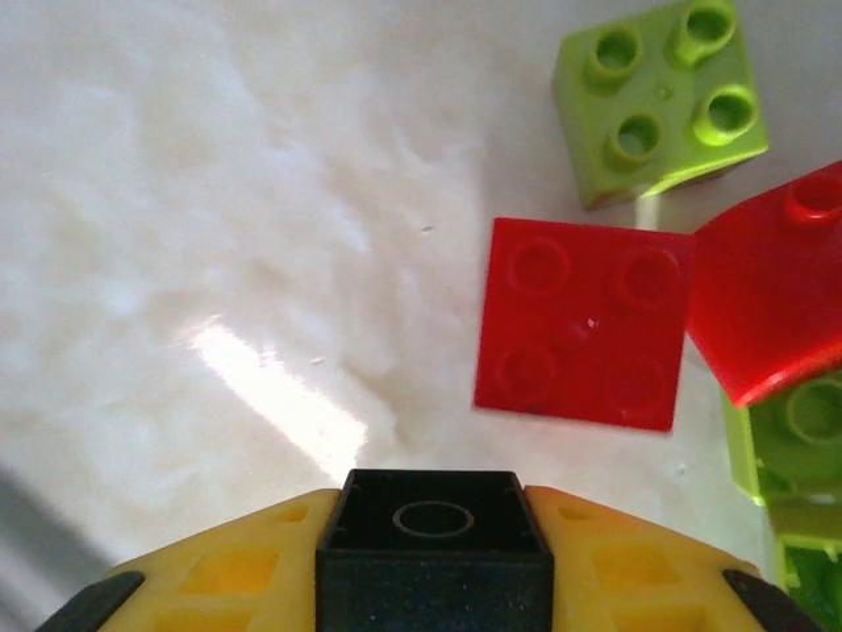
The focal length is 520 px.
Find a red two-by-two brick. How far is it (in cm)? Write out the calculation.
Location: (586, 321)
Edges: (481, 314), (683, 334)
Apparent span = sqrt((683 - 481)^2 + (334 - 314)^2) = 203 px
Physical span ≈ 3.0 cm
Depth = focal length * physical span / apparent span = 520 * 3.0 / 203 = 7.7 cm
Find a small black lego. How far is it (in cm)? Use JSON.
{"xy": [432, 540], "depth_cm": 7.6}
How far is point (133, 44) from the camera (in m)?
0.132
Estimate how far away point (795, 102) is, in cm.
11.1
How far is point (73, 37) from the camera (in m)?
0.134
